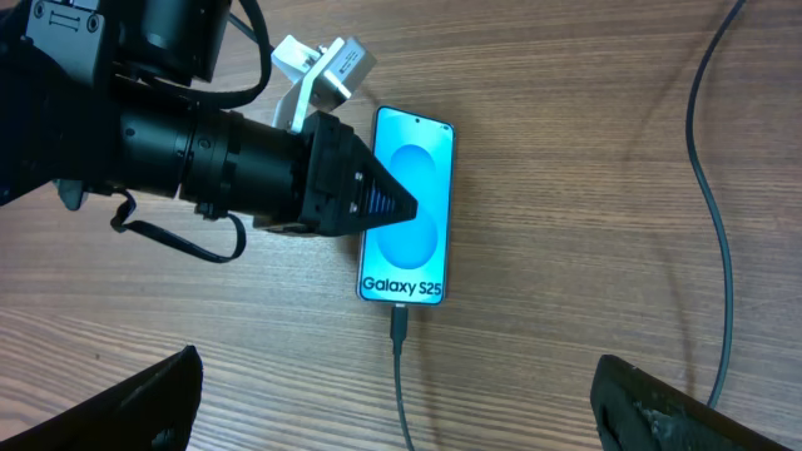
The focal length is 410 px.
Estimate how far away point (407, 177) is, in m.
0.287
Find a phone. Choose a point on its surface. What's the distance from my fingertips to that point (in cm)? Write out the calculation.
Where the fingertips would meet: pixel (396, 373), depth ≈ 9.5 cm
Phone: pixel (405, 246), depth ≈ 28.8 cm
Forward = object depth - fingertip depth = 28.8 - 9.5 = 19.3 cm
Right of the fingertips ≈ 0.6 cm
Down from the fingertips ≈ -1.9 cm
Total distance = sqrt(forward^2 + right^2 + down^2) = sqrt(19.3^2 + 0.6^2 + (-1.9)^2) = 19.4 cm
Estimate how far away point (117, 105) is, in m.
0.178
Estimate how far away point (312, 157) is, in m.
0.220
